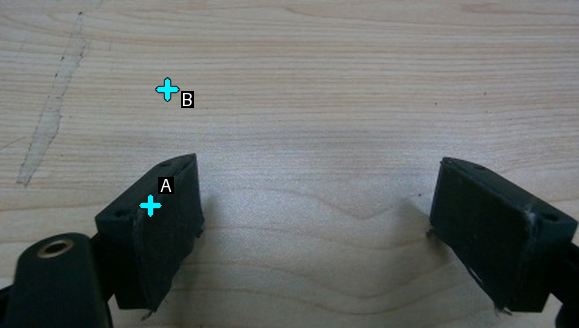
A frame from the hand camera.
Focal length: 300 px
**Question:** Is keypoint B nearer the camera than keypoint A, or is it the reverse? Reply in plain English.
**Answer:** Between keypoint A and keypoint B, the nearer to the camera turns out to be keypoint A.

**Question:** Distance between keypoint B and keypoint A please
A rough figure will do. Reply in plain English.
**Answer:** The vector from keypoint B to keypoint A has a length of 8 centimeters.

